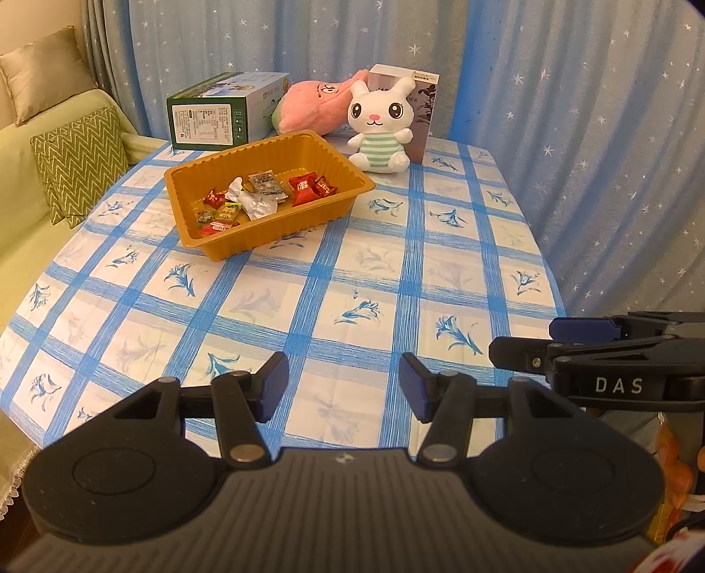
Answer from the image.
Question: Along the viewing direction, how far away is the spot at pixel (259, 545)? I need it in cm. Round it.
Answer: 4 cm

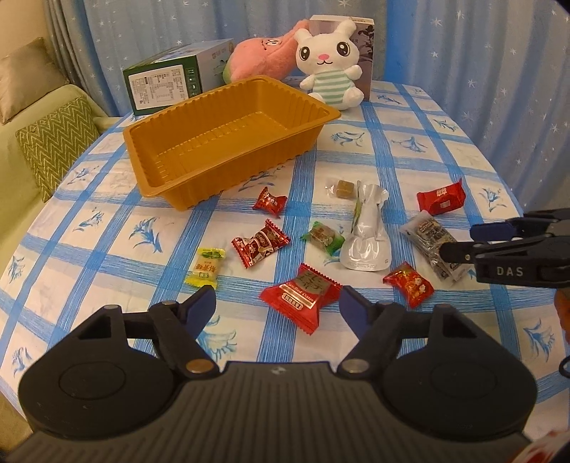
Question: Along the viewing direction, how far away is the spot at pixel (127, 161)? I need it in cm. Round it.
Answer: 41 cm

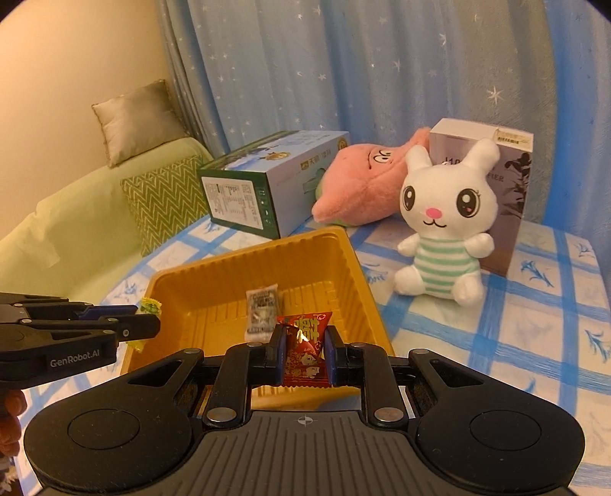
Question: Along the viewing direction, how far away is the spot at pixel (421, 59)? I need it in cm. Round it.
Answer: 46 cm

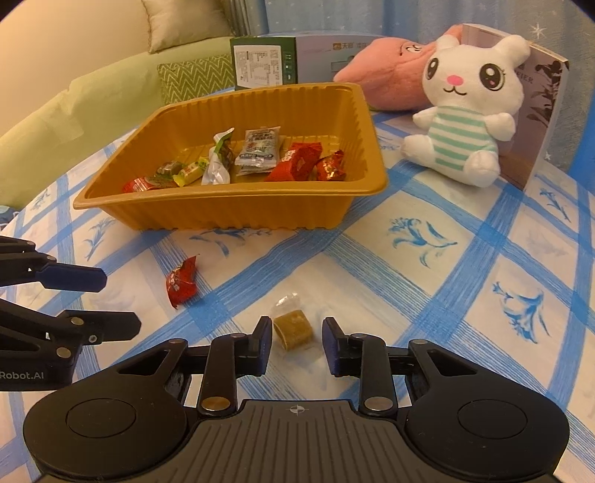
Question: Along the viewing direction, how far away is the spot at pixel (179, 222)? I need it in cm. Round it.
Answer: 23 cm

